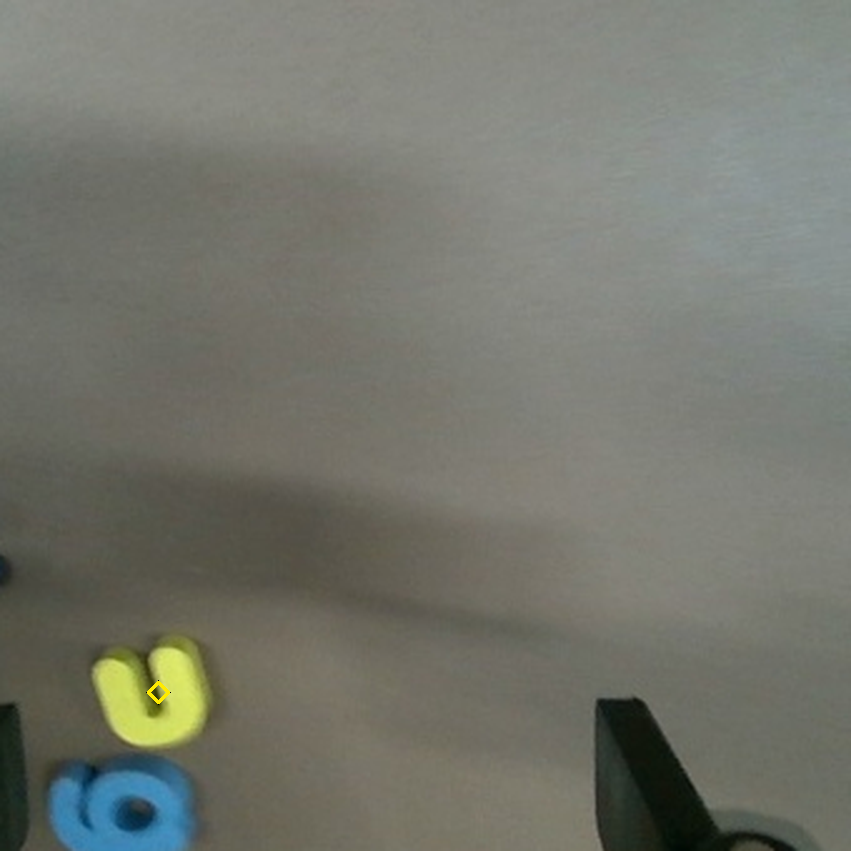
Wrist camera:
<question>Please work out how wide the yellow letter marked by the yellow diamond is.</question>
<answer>~1.0 inches</answer>
